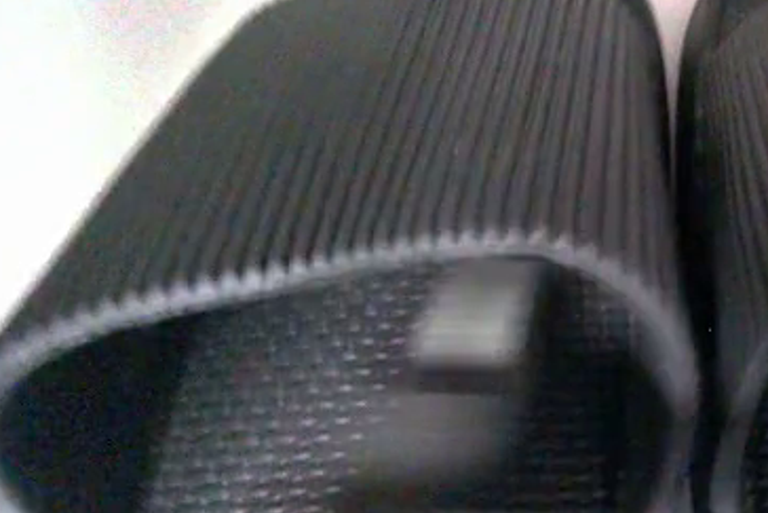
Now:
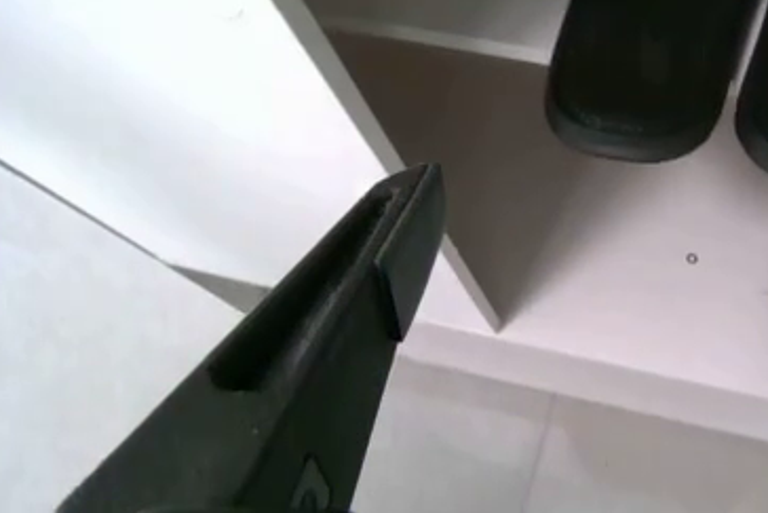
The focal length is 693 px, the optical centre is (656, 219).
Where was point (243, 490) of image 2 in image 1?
on the gripper
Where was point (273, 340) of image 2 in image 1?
on the gripper
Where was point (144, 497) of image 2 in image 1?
on the gripper
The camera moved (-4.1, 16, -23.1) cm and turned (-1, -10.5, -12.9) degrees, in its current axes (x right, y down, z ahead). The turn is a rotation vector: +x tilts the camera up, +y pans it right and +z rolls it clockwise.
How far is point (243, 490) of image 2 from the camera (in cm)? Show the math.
Match in image 1: it moves with the camera, so can't triangulate
Depth ≈ 6.5 cm
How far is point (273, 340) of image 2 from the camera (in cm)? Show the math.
Match in image 1: it moves with the camera, so can't triangulate
Depth ≈ 8.2 cm
